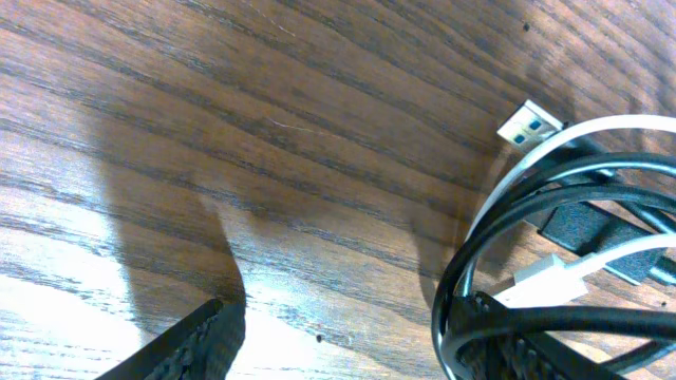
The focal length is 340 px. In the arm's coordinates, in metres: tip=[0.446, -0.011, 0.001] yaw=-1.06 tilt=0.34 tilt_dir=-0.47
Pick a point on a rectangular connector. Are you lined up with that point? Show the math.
Rectangular connector: at (531, 125)
Going straight down, the gripper lands at: (329, 294)
Gap right in the image ≈ 0.062 m
Gap up in the image ≈ 0.050 m
Image right, in the arm's axes = (cos(yaw), sin(yaw)) = (cos(-1.06), sin(-1.06)) = (0.489, -0.872)
Image up, in the arm's axes = (-sin(yaw), cos(yaw)) = (0.872, 0.489)
Move = gap right × image right + gap up × image up = 0.062 × (0.489, -0.872) + 0.050 × (0.872, 0.489) = (0.074, -0.030) m
New position = tip + move = (0.446, -0.011) + (0.074, -0.030) = (0.520, -0.041) m
Length of the move = √(0.074² + (-0.030)²) = 0.080 m
Lined up (within 0.02 m)? 0.080 ≥ 0.02, so no
